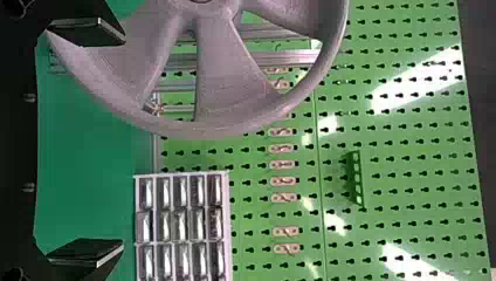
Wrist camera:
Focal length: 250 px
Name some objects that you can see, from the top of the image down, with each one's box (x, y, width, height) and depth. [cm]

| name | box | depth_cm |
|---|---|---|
| gray spoked wheel | [48, 0, 301, 139] | 25.0 |
| green slotted bracket | [36, 0, 454, 281] | 77.5 |
| green perforated panel | [316, 1, 174, 279] | 79.3 |
| green perforated panel | [163, 100, 162, 180] | 75.4 |

